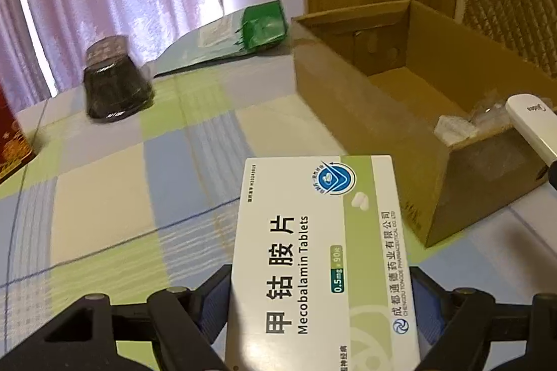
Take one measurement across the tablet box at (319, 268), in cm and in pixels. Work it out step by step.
Real size: about 6.7 cm
Edges: (232, 268), (408, 268)
Apparent size = 408 - 232 = 176 px
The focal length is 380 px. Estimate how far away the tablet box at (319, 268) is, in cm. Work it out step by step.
Distance = focal length * real size / apparent size = 380 * 6.7 / 176 = 14.5 cm
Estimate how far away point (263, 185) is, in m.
0.16
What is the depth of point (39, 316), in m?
0.30
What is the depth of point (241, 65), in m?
0.65
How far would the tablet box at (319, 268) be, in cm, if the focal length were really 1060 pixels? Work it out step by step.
Distance = focal length * real size / apparent size = 1060 * 6.7 / 176 = 40.4 cm
